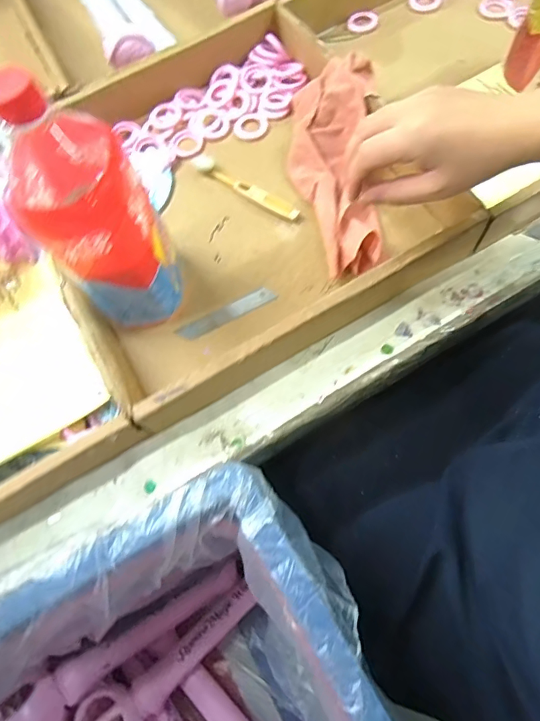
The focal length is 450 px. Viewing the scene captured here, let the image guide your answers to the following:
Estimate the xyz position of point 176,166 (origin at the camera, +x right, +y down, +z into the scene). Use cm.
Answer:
(-10.4, -21.6, 50.3)

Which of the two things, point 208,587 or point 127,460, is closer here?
point 127,460

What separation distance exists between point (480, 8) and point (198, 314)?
0.523m

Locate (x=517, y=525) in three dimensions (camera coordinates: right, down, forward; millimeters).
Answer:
(190, 126, 340)

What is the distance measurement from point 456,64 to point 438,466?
0.471m

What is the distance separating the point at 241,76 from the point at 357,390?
1.311 feet

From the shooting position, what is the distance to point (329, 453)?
1.641 ft

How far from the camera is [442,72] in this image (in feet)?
1.702

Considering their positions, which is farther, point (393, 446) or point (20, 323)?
point (393, 446)

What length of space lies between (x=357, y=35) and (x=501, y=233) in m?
0.325

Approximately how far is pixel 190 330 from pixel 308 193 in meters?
0.186

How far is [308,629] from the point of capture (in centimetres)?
31.6

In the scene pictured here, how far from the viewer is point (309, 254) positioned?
44.3 centimetres

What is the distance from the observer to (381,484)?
48.8cm

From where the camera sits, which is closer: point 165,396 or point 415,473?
point 165,396

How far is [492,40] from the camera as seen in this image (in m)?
0.526

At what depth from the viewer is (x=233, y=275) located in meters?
0.448

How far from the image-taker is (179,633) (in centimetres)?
66.3

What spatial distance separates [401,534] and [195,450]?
227 millimetres

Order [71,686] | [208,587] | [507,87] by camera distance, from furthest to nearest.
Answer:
[208,587] → [71,686] → [507,87]

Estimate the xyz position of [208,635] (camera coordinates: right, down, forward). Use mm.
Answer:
(-83, 374, 622)

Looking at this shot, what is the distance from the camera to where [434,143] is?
0.293m

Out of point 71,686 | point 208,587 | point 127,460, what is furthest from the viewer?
point 208,587
